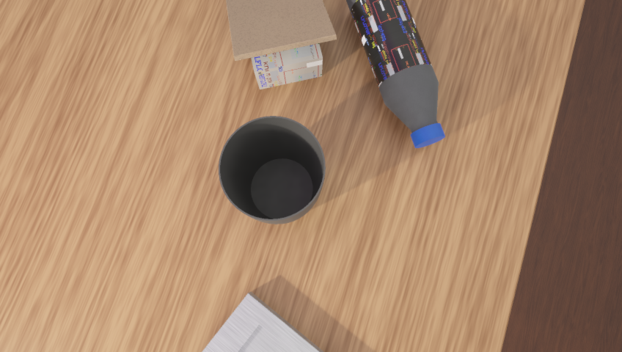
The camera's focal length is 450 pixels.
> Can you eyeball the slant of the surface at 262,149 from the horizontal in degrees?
83°
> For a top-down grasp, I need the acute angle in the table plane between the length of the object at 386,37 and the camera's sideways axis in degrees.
72°
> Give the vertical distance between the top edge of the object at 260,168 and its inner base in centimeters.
10.5 cm
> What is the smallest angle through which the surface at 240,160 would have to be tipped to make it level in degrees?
85°
